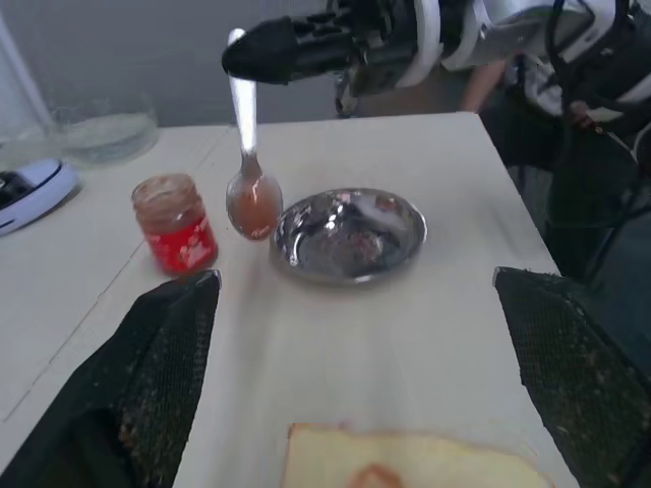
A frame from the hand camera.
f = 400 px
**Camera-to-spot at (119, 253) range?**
401 millimetres

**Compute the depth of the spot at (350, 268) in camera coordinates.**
345 millimetres

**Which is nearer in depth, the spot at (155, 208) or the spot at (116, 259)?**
the spot at (155, 208)

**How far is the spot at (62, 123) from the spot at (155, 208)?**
431 millimetres

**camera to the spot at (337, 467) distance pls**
208 millimetres

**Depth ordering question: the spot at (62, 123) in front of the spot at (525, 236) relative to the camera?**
no

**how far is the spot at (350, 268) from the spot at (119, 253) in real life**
235 millimetres

